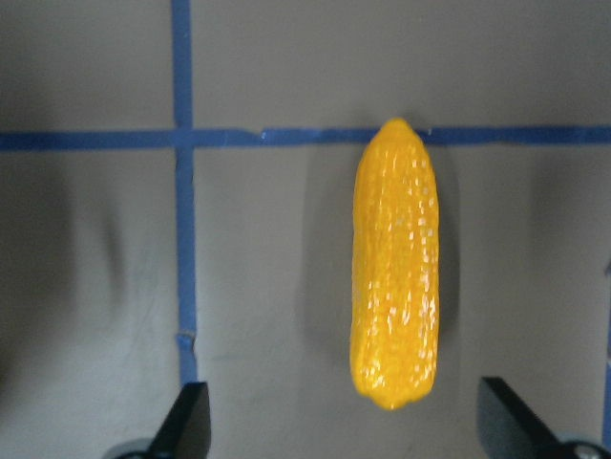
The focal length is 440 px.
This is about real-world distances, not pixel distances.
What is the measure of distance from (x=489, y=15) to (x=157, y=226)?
0.622 feet

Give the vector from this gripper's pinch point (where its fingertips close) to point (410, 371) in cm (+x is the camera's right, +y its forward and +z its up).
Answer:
(3.5, 4.3, -0.6)

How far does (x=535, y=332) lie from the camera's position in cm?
22.6

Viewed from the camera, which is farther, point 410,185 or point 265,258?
point 265,258

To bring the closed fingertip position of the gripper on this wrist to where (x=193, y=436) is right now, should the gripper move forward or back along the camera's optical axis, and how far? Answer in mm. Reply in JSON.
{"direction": "back", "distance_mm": 34}

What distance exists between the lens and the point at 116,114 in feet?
0.695

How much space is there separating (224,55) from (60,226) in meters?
0.116

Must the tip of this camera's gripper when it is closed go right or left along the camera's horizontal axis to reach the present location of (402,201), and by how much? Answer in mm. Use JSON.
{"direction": "right", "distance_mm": 30}

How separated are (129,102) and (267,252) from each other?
98 mm

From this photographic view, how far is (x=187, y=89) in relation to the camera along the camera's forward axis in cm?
21.1

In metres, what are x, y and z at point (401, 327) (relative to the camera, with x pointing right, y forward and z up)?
(0.041, 0.202, -0.046)

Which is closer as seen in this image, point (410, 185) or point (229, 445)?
point (410, 185)

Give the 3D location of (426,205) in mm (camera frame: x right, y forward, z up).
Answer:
(52, 199, 10)

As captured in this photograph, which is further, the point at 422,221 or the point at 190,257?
the point at 190,257

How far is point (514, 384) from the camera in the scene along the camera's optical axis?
0.758ft

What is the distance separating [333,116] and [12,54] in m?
0.157

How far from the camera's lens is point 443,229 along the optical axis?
222 mm

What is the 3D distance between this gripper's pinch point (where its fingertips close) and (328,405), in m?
0.076

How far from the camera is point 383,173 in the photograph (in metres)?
0.199

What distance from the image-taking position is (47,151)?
0.216 metres

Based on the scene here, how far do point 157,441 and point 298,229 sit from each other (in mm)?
123

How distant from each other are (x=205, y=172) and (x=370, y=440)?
16.1 centimetres

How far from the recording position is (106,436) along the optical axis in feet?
0.751

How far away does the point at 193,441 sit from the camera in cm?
12.6

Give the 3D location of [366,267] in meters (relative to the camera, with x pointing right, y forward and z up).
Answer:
(0.025, 0.205, -0.019)
